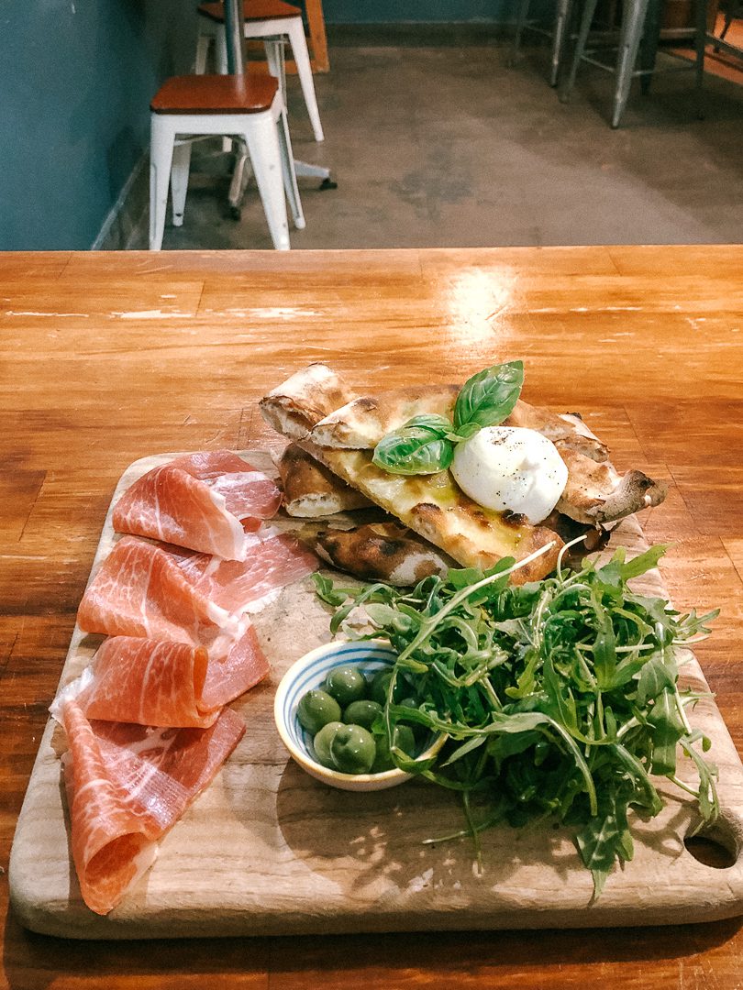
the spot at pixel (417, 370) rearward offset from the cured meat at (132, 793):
0.299 metres
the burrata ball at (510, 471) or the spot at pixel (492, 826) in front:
the spot at pixel (492, 826)
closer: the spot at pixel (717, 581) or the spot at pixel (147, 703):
the spot at pixel (147, 703)
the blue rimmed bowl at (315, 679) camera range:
0.621 metres
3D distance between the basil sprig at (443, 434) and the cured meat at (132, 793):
0.250 metres
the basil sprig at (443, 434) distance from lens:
0.700 metres
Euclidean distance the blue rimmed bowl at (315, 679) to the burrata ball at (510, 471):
0.160 metres
